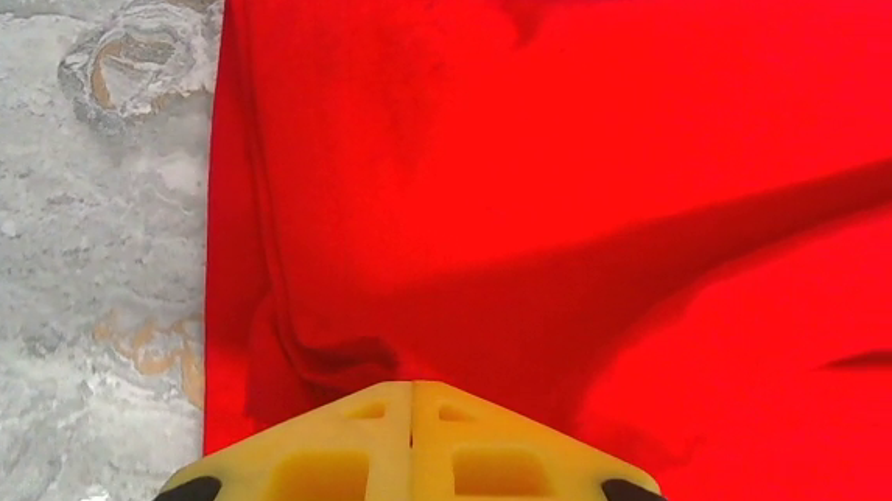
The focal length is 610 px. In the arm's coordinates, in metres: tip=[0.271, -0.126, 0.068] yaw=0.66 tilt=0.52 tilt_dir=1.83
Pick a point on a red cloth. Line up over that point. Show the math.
Red cloth: pixel (600, 213)
Where the gripper would land: (364, 345)
Offset right in the picture ~ 0.060 m
Offset up in the picture ~ 0.030 m
Picture right, in the arm's axes = (cos(yaw), sin(yaw)) = (cos(0.66), sin(0.66)) = (0.790, 0.613)
Picture up, in the arm's axes = (-sin(yaw), cos(yaw)) = (-0.613, 0.790)
Move = offset right * picture right + offset up * picture up = 0.060 * (0.790, 0.613) + 0.030 * (-0.613, 0.790) = (0.029, 0.060) m
New position = tip + move = (0.271, -0.126) + (0.029, 0.060) = (0.300, -0.066) m
Distance to move = sqrt(0.029**2 + 0.060**2) = 0.067 m
Lined up before the move (within 0.02 m)? 0.067 >= 0.02, so no
